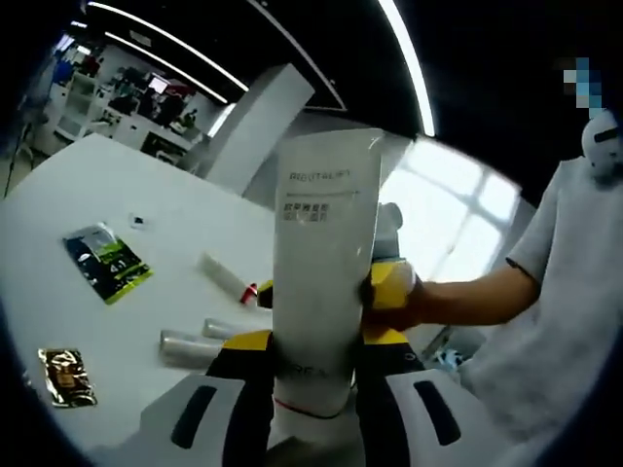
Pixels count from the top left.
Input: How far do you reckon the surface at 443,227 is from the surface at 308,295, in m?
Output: 2.44 m
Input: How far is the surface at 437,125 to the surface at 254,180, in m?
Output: 3.09 m
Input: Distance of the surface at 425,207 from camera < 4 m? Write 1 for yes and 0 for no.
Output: 1
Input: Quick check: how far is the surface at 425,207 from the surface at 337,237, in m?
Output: 2.49 m
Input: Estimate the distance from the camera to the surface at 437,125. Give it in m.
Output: 2.14 m
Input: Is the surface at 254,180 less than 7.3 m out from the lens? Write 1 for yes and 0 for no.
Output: 1
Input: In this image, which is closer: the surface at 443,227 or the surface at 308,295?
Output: the surface at 308,295
